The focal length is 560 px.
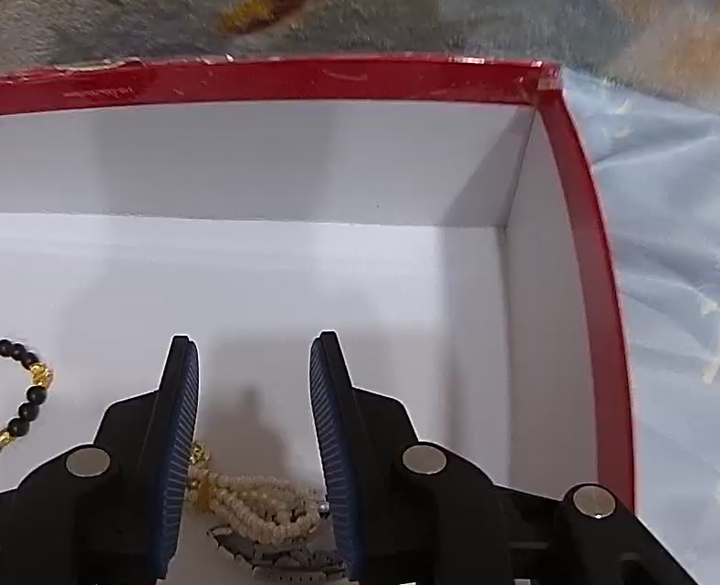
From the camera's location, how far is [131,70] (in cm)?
17.4

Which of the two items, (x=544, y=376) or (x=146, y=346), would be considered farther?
(x=146, y=346)

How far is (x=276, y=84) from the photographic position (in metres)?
0.178

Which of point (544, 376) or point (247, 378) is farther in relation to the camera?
point (247, 378)

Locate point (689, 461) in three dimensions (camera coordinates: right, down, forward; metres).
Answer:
(0.134, 0.070, 0.192)

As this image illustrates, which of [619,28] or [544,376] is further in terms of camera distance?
[619,28]

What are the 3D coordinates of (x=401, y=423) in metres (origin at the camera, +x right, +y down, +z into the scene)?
(0.008, 0.022, 0.095)

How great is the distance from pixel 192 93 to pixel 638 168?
7.27 inches

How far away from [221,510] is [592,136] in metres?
0.200

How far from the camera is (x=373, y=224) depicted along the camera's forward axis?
24.3cm

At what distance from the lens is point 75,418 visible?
206 mm

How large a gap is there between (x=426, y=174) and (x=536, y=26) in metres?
0.079

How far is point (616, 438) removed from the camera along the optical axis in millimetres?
117

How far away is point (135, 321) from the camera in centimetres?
22.8

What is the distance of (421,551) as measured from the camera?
73 mm

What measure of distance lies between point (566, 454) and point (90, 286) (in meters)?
0.206

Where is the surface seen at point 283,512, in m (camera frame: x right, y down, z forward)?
(-0.022, 0.073, 0.176)

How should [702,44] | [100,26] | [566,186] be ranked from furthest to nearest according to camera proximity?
1. [100,26]
2. [702,44]
3. [566,186]

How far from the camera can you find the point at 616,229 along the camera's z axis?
22.1 centimetres

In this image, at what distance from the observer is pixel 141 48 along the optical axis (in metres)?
0.229

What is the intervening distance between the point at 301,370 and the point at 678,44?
0.678 feet

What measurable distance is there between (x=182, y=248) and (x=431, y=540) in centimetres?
20.2

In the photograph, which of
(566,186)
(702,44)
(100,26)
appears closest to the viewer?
(566,186)
